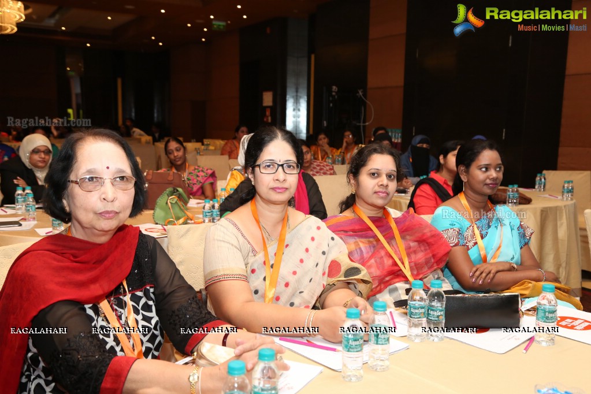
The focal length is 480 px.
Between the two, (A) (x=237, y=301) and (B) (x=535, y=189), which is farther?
(B) (x=535, y=189)

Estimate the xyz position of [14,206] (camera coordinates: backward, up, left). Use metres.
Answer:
(-3.82, -0.08, 2.22)

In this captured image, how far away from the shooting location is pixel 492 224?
252cm

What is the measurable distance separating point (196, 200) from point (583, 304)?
10.9 ft

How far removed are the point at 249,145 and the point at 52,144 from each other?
4.31 metres

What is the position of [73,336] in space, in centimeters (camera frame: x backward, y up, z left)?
(-120, -35, 55)

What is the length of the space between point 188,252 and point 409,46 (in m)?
6.51

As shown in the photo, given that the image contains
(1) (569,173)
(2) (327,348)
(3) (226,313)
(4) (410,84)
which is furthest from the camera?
(4) (410,84)

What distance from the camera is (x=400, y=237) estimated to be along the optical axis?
227 cm

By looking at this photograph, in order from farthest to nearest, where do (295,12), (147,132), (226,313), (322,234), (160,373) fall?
(147,132) > (295,12) > (322,234) > (226,313) > (160,373)

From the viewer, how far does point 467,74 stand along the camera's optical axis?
675 cm

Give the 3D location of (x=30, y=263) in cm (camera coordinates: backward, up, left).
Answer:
(-128, -18, 70)

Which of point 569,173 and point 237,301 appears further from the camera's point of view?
point 569,173

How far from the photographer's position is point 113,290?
143 cm

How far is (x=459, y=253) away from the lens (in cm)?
233

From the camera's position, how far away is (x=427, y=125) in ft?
24.5

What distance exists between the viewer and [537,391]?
3.83ft

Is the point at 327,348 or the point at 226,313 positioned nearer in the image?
the point at 327,348

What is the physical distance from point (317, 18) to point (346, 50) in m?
1.16

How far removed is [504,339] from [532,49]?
5.52 m

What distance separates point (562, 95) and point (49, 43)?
49.7ft

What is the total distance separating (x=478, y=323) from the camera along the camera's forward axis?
5.06ft

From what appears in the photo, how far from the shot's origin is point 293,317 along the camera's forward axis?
4.99 feet
